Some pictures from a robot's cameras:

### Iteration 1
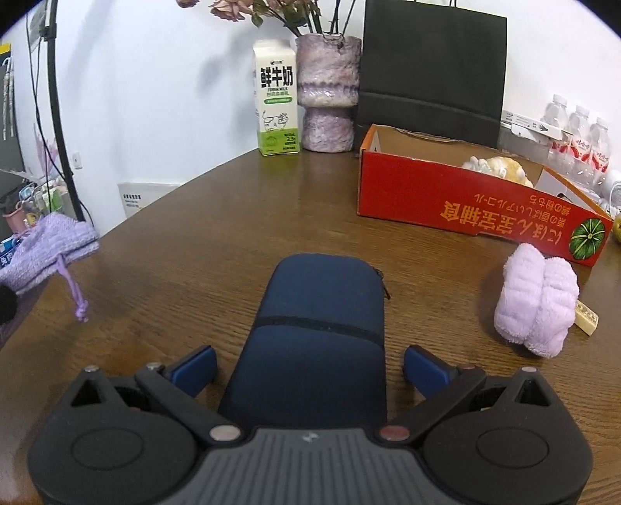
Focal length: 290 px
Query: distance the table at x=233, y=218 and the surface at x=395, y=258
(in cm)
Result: 17.2 cm
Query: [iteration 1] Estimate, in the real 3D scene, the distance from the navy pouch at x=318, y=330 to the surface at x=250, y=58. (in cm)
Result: 69.7 cm
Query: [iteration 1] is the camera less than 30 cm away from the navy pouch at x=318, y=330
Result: yes

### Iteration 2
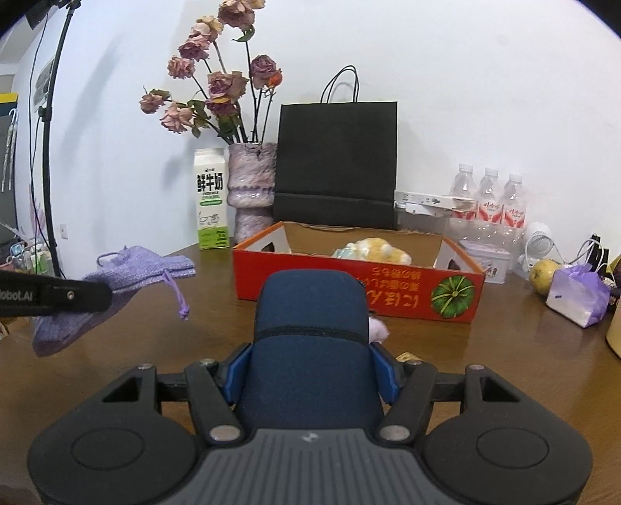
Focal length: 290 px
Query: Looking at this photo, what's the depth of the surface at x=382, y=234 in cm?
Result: 53.5 cm
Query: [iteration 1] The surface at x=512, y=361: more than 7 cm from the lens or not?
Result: yes

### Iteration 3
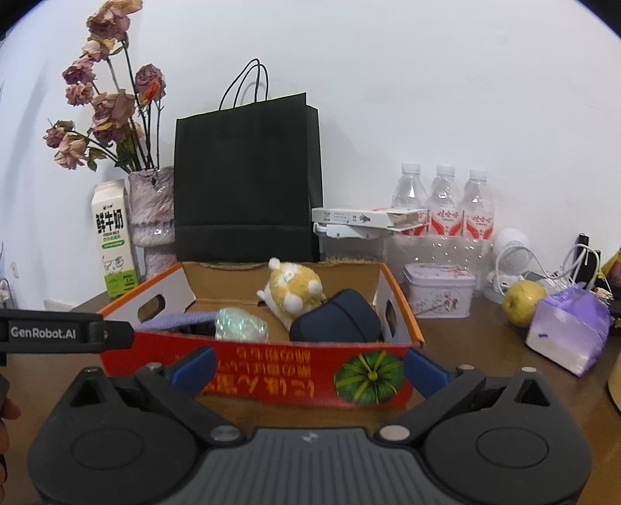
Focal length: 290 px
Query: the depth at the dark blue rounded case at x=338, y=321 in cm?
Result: 27.9 cm

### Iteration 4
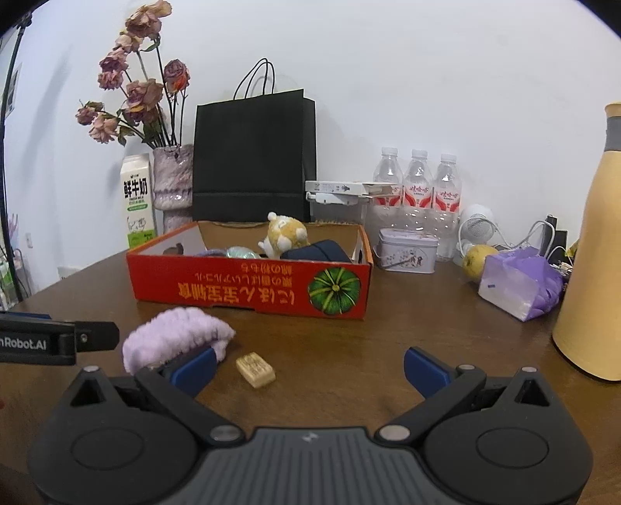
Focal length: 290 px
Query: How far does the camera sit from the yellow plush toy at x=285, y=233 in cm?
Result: 39.3 cm
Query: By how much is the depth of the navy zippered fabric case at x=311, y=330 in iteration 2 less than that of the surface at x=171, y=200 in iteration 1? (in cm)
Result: 22.0 cm
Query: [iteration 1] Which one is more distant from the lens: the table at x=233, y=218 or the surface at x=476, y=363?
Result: the table at x=233, y=218

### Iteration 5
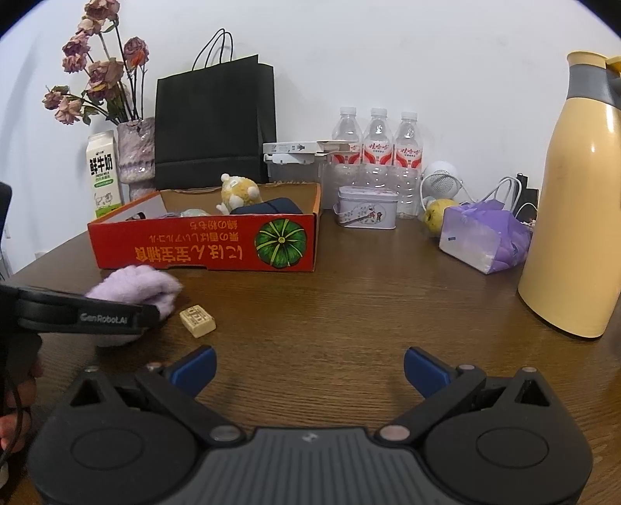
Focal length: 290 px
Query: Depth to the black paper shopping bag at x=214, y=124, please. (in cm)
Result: 47.4 cm
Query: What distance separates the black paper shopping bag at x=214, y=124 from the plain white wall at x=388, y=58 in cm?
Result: 38.4 cm
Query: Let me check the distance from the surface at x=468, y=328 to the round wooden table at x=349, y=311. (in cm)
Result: 11.5 cm
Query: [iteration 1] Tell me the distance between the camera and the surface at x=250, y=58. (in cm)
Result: 53.3 cm
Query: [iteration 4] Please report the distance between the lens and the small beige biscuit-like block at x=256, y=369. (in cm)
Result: 23.0 cm

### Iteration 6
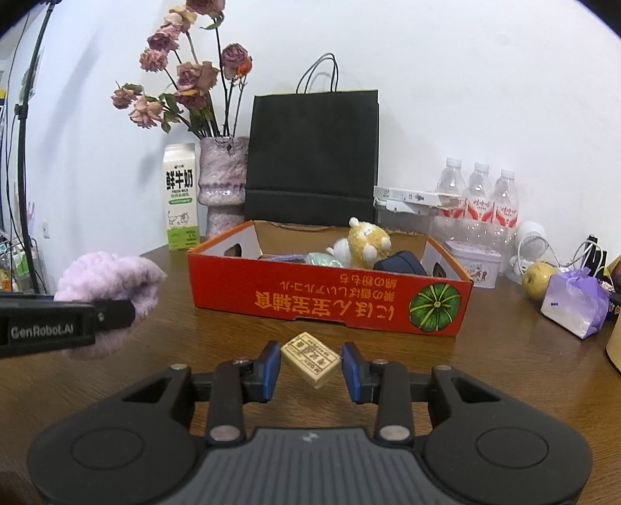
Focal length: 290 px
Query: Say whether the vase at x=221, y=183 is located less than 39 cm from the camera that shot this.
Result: no
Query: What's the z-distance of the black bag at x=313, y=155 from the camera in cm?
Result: 49.0 cm
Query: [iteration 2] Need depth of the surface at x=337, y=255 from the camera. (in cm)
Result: 39.2 cm
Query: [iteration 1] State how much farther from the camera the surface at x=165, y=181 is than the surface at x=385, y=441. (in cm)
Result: 80.2 cm
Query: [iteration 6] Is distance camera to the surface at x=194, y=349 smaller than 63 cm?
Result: yes
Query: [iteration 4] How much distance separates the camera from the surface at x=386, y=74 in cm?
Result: 48.7 cm
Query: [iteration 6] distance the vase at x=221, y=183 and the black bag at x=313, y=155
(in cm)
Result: 19.3 cm
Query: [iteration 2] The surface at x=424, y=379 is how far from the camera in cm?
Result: 8.0 cm
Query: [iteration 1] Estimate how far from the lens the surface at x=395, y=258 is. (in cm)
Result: 23.5 cm
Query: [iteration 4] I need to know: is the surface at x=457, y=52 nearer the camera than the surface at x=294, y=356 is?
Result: no
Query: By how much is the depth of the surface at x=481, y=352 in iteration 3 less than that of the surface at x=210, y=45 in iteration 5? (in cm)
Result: 18.1 cm
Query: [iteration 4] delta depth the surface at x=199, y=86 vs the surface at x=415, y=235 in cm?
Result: 8.5 cm
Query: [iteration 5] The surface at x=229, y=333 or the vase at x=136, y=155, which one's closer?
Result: the surface at x=229, y=333
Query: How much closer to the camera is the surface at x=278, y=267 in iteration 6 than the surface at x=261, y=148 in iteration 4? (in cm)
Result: 20.2 cm
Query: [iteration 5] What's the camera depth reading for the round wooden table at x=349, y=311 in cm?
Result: 26.6 cm
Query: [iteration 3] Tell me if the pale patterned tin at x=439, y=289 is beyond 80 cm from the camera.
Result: no
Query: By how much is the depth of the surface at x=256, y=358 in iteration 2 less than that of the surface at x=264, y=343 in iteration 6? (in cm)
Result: 16.1 cm
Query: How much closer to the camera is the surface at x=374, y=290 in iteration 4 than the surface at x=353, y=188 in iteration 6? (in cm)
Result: 7.1 cm
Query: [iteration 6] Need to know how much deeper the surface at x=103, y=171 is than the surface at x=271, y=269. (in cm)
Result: 48.1 cm
